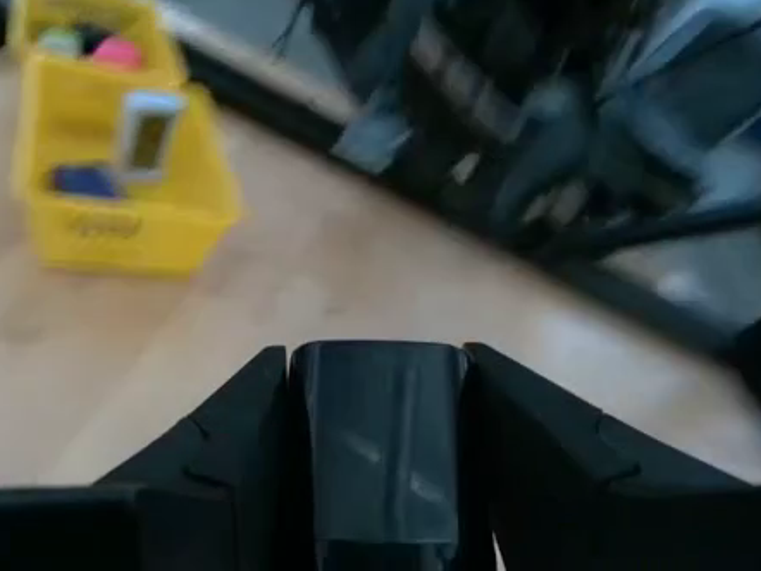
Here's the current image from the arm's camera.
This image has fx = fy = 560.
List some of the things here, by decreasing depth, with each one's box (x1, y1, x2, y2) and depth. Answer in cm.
green ball: [38, 28, 84, 58], 43.3 cm
pink ball: [91, 36, 143, 69], 42.5 cm
yellow plastic bin: [12, 53, 241, 273], 38.1 cm
dark blue object: [52, 163, 122, 200], 34.2 cm

